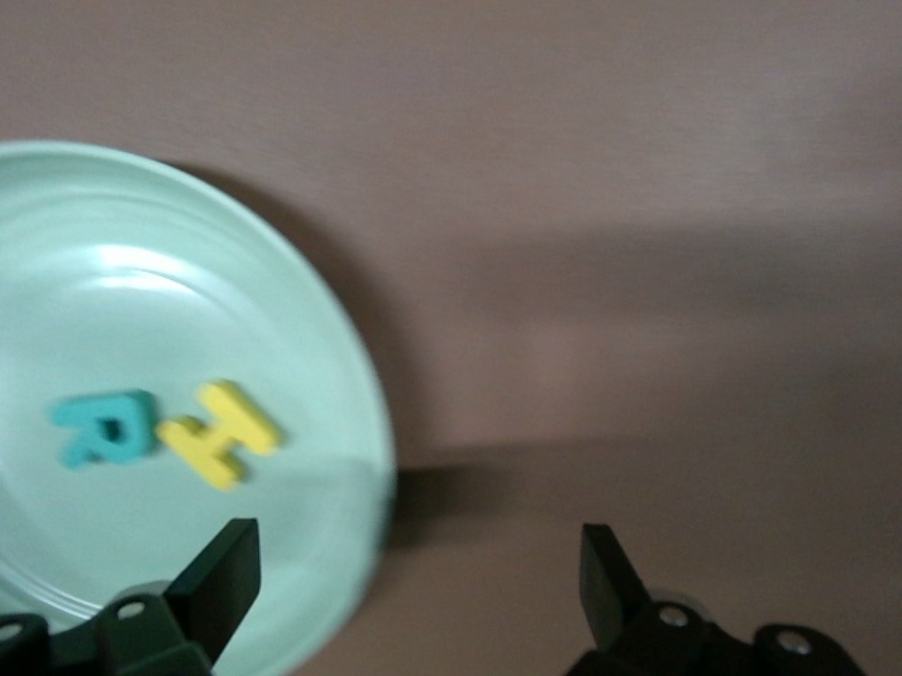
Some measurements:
1. Is the mint green plate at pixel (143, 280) on the left or right of the gripper as seen in the photo? Answer in a sentence.
In the photo, the mint green plate is found to the left of the gripper.
2. Tool tip moves 2in along its heading. Still short of the mint green plate afterwards?
No.
3. How far vertically does the mint green plate sit from the gripper's forward line, in the gripper's own frame? Round it. Answer in a sentence.
In the wrist view, the vertical jog that puts the tool tip in line with the mint green plate is 3in up.
